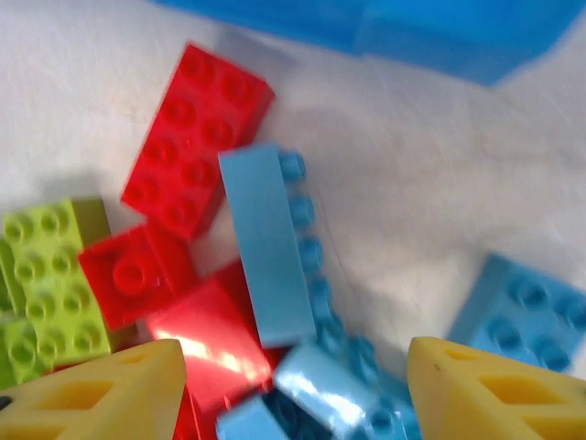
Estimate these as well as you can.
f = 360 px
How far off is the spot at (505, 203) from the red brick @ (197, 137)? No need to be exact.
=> Approximately 116 mm.
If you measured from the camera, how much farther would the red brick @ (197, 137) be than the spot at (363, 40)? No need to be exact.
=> Approximately 24 mm.
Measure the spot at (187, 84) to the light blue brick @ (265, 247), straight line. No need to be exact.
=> Approximately 64 mm.
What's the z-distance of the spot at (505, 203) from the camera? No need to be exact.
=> Approximately 133 mm.
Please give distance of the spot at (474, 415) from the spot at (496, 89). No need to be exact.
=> Approximately 115 mm.
